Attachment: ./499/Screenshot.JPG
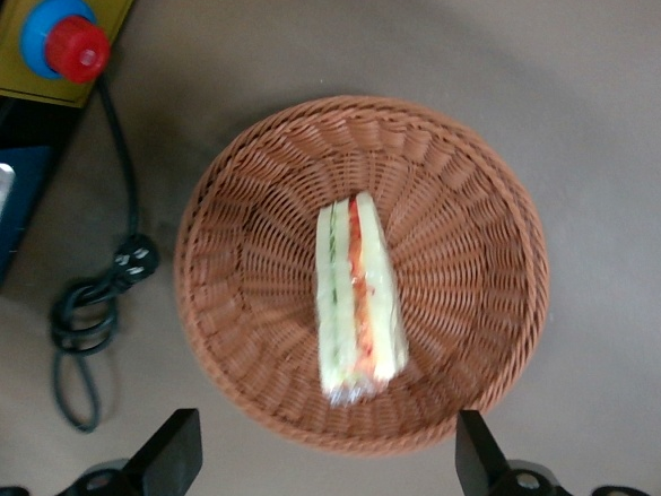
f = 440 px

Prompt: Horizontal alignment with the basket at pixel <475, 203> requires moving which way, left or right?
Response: Right

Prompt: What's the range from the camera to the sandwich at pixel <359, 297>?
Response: 30 cm

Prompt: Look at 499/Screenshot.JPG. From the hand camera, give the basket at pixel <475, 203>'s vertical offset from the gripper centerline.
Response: Up by 8 cm

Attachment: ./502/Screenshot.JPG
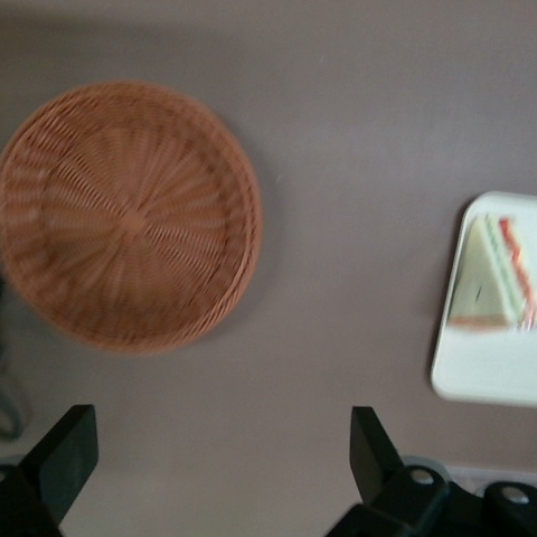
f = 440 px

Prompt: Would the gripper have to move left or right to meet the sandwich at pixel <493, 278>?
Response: Right

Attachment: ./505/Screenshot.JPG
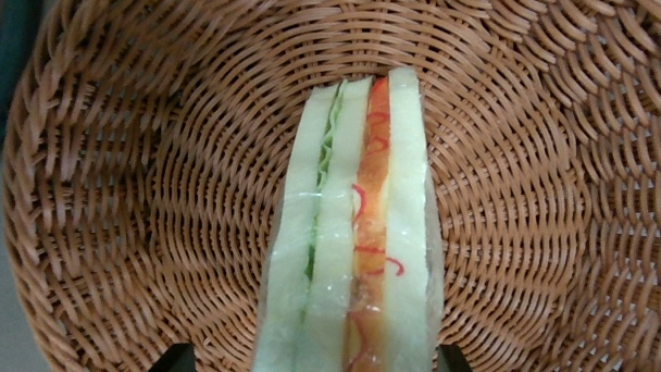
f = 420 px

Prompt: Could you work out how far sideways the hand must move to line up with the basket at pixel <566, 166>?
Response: Right by 11 cm

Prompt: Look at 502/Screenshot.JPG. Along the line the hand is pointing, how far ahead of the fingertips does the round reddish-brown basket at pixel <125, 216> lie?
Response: 36 cm

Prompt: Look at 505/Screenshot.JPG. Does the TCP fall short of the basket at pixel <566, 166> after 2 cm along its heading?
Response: Yes

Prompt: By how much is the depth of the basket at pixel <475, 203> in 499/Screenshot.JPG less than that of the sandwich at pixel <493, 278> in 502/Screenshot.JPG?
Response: 13 cm

